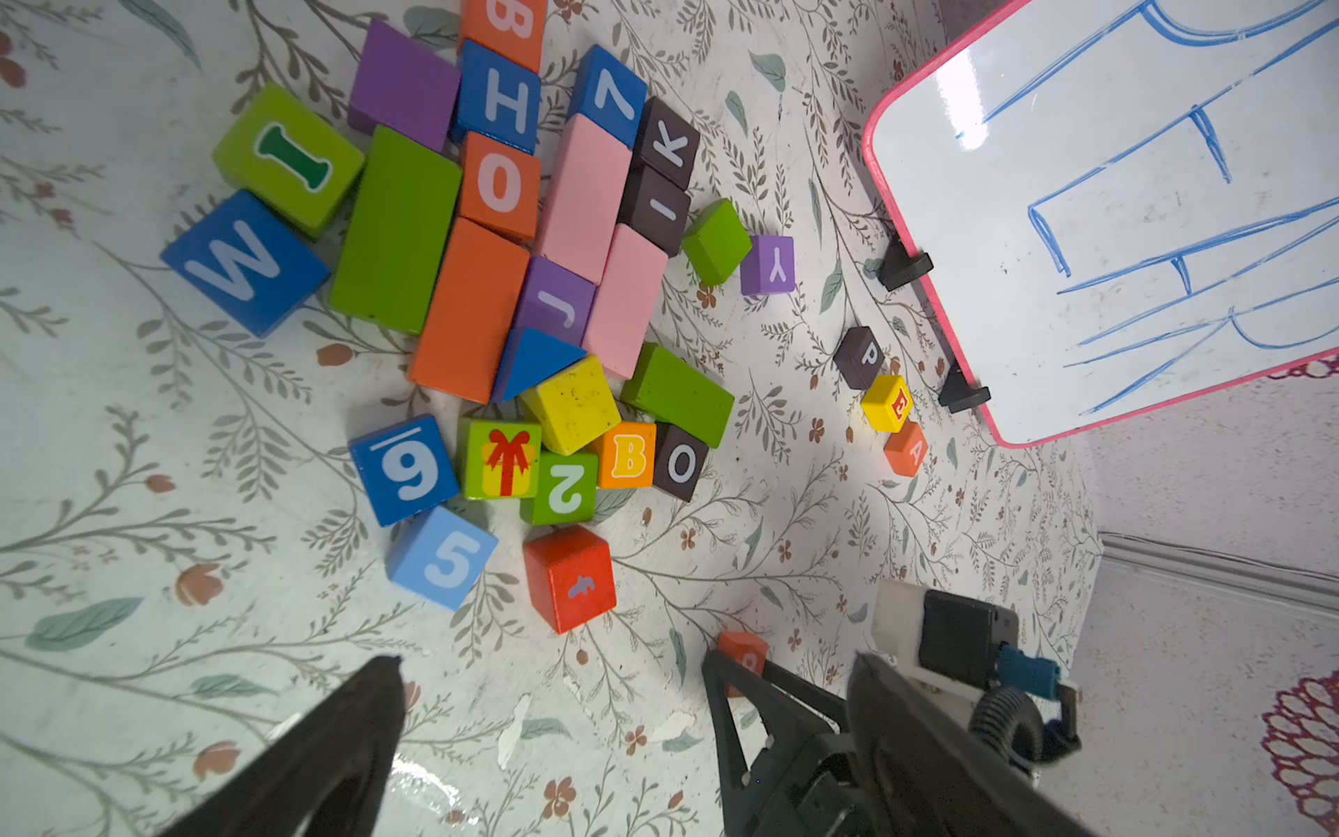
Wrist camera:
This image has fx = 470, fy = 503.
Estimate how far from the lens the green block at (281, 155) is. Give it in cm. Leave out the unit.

13.9

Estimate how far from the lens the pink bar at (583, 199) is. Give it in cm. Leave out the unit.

20.0

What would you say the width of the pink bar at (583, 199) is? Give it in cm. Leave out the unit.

3.1

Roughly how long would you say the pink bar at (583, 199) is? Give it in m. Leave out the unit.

0.060

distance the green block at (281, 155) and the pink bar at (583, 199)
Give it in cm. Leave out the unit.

10.3

